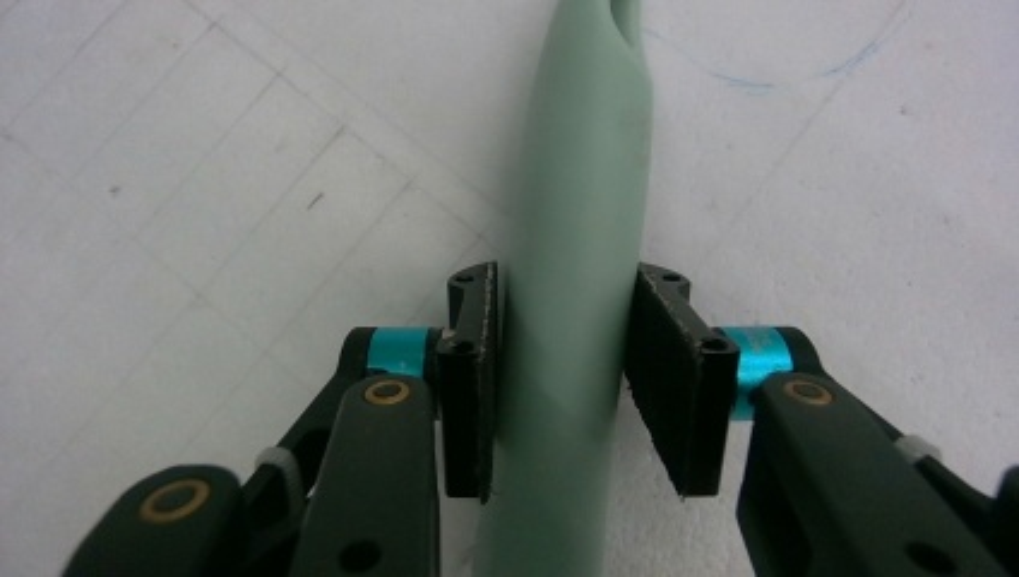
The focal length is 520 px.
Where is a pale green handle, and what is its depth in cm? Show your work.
Pixel: (577, 210)
Edges: (508, 282), (627, 297)
Size in pixels = √((627 - 508)² + (297 - 282)²) = 120 px
Physical size ≈ 2.0 cm
Depth = focal length × physical size / size in pixels = 520 × 2.0 / 120 = 8.7 cm
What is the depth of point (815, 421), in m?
0.062
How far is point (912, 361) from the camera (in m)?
0.107
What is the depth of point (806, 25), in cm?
11.5
